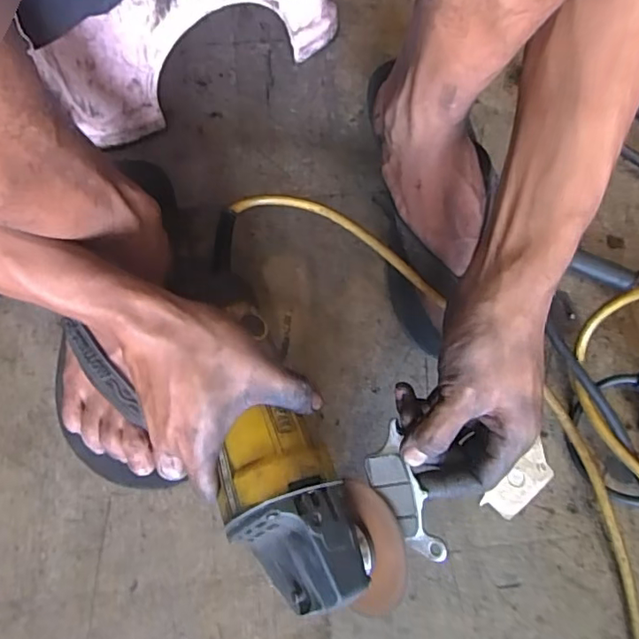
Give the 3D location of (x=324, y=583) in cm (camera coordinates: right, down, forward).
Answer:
(0.3, 14.5, 29.9)

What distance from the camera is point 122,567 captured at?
14.90 inches

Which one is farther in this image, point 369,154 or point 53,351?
point 369,154

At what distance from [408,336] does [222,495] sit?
0.646ft

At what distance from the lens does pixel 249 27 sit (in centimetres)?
57.0

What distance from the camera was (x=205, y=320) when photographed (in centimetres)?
31.5

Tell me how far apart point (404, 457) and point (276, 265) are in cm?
21.2

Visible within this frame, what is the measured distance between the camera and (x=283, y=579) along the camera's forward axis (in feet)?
1.043

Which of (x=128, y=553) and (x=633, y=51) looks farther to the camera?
(x=128, y=553)

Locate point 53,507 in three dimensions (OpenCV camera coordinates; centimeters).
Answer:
(-19.2, 13.6, 39.2)

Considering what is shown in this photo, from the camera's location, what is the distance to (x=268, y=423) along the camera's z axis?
32.4cm

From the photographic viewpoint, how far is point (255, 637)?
364 millimetres

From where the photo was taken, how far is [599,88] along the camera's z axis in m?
0.276

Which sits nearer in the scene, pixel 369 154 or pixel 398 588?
pixel 398 588

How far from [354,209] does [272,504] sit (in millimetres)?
280

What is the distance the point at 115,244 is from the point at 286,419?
5.96 inches

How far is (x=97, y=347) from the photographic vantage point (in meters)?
0.373

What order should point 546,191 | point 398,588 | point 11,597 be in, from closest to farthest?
point 546,191 → point 398,588 → point 11,597

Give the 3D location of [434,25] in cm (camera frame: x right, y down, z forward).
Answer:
(6.0, -15.5, 28.6)

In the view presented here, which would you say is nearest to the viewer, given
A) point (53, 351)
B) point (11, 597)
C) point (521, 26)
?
point (521, 26)

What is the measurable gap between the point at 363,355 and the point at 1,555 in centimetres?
29.8

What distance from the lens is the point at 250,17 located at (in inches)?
22.56

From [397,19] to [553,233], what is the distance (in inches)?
15.57
